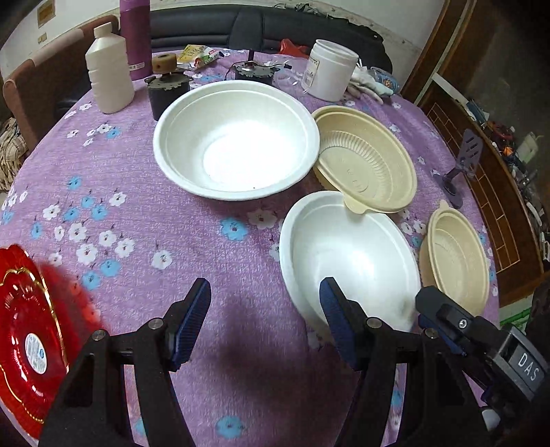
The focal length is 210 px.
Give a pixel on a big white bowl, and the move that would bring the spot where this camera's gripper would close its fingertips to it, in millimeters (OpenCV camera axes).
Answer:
[237,141], offset (-30, -129, 94)

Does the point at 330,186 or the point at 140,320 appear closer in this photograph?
the point at 140,320

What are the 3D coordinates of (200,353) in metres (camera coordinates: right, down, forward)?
(-0.049, 0.098, 0.136)

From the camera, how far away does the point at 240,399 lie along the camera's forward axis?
0.122 m

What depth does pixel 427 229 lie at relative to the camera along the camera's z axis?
231 mm

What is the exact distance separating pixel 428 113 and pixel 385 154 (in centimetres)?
121.7

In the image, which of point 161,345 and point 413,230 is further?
point 413,230

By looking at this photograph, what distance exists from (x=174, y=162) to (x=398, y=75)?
6.047 feet

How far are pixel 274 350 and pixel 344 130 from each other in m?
0.260

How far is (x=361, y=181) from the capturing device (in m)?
0.240

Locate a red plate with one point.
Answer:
(31,337)

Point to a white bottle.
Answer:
(110,69)

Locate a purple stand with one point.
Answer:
[461,165]

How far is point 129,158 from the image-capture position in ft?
0.676

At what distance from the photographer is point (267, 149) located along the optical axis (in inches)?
8.64

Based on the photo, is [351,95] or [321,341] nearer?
[321,341]

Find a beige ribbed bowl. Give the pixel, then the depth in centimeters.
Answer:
(368, 162), 25.3 centimeters

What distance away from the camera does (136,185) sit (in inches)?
7.56

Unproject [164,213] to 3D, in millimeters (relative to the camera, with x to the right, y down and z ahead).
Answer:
(-94, -12, 184)

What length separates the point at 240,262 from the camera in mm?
174

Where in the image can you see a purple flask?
[136,34]

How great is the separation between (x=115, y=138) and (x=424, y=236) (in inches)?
17.26

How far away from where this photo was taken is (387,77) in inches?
29.88
